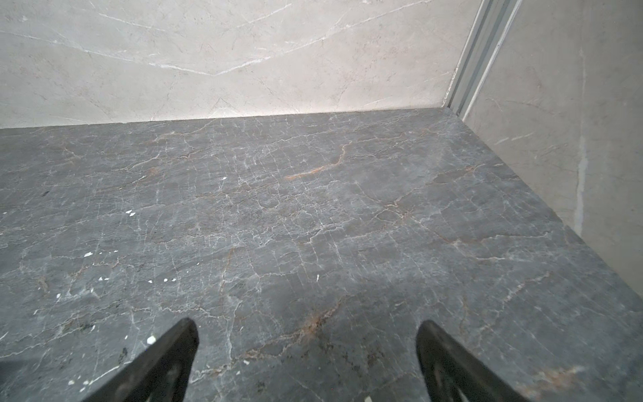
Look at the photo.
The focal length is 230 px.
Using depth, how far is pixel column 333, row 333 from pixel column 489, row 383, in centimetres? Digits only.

12.6

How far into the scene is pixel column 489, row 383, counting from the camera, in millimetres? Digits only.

62

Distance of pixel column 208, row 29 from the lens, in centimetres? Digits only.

36.5

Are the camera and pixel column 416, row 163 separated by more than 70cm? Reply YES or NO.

NO

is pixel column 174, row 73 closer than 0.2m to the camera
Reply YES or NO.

NO

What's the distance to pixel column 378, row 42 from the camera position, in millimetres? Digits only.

391

